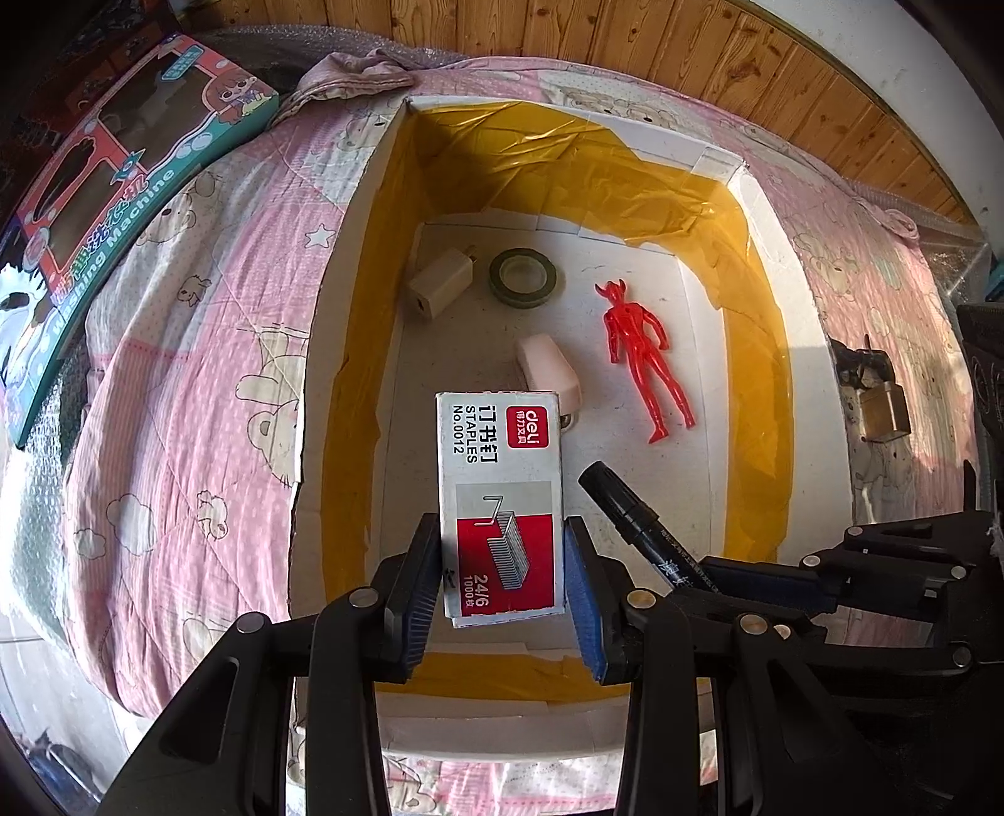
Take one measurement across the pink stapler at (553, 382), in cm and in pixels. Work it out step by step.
Real size ~ 5.5 cm
Edge pixels: (523, 338), (576, 416)
Size in pixels = sqrt((576 - 523)**2 + (416 - 338)**2) = 94 px
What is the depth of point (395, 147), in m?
0.163
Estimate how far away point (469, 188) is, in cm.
23.2
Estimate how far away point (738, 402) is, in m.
0.210
